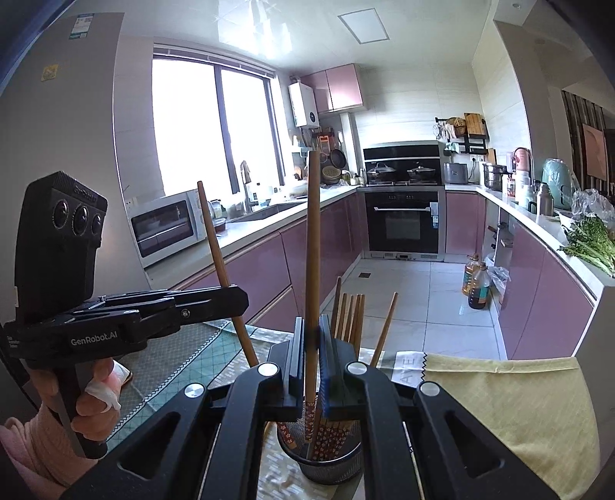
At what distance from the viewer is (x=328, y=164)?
2686 millimetres

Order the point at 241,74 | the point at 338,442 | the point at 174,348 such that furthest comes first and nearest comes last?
the point at 241,74 → the point at 174,348 → the point at 338,442

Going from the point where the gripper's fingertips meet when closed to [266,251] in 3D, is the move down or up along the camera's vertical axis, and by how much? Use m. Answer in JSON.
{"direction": "up", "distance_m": 0.110}

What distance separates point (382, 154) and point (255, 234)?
2.045m

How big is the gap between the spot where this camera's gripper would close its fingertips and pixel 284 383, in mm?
54

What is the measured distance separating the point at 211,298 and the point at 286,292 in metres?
1.197

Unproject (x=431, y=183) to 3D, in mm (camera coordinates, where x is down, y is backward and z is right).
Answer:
(-825, -2020, 1222)

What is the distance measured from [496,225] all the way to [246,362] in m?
1.853

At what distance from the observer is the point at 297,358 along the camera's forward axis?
87 mm

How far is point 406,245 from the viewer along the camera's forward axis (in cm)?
233.0

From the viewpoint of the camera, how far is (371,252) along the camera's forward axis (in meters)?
2.539

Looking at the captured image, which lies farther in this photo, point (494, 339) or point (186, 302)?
point (494, 339)

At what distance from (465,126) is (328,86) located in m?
1.644

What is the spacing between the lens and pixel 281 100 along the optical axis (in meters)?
2.023

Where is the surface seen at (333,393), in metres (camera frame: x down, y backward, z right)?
(0.043, -0.072, 0.008)

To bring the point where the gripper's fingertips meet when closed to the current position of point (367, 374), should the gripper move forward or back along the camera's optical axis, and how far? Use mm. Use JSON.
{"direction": "back", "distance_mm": 55}

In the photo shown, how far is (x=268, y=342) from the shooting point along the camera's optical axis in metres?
0.451

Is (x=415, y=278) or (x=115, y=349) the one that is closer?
(x=115, y=349)

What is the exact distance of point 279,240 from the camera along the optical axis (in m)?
1.248

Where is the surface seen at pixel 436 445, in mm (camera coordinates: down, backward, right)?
(48, -43, 34)

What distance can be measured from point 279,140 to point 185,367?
2398mm

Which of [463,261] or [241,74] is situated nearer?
[241,74]

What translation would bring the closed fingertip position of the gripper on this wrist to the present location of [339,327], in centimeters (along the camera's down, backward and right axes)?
(2.5, -10.0, 2.9)

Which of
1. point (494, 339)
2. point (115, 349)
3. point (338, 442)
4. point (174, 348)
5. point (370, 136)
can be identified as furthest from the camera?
point (370, 136)

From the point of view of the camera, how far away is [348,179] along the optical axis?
2.631 m

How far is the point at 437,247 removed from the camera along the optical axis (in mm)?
2166

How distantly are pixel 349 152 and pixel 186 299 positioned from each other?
115.81 inches
